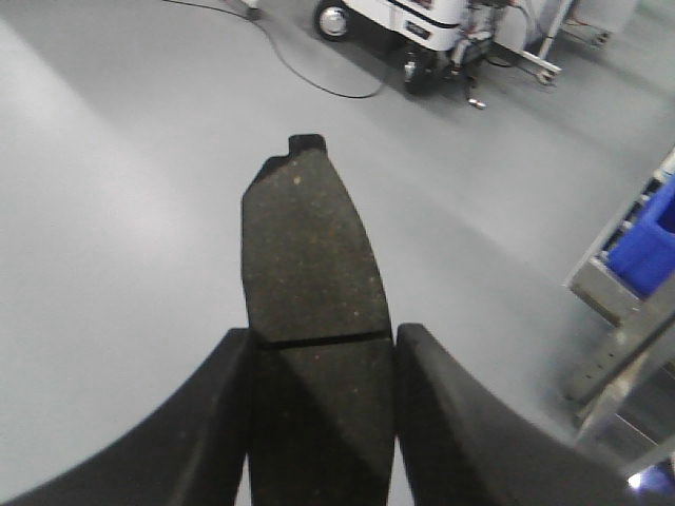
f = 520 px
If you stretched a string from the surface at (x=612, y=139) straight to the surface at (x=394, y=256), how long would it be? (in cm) about 124.5 cm
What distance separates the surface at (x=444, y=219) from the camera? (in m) about 1.672 m
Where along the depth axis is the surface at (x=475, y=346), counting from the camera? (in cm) about 135.7 cm
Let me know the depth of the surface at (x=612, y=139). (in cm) about 215.5 cm
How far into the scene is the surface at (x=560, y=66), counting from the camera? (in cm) about 253.4 cm
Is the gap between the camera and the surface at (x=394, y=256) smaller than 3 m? yep
